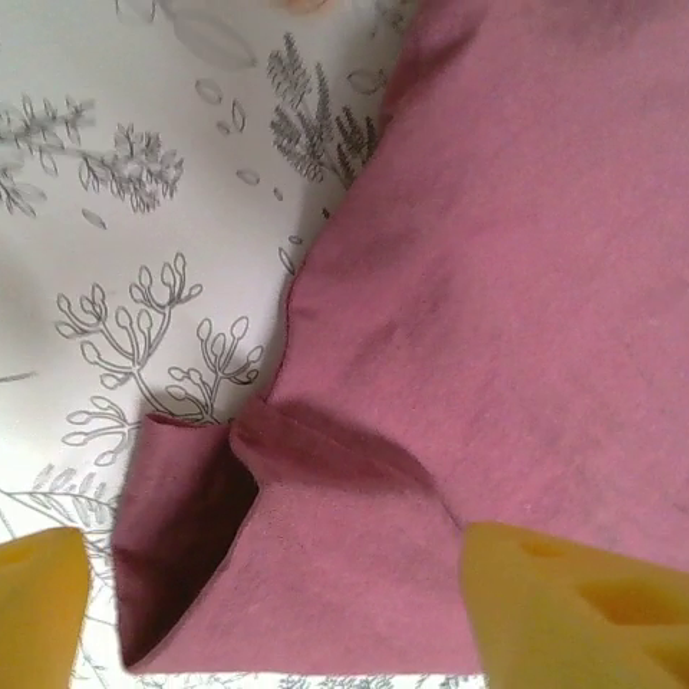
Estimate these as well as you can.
> Could a small rightward step, from the camera's view, help line the gripper up with the leaf-printed desk covering at <66, 201>?
no
> Would a gripper entering from the left border of the photo reach the cloth at <500, 358> sooner than one entering from the right border?
no
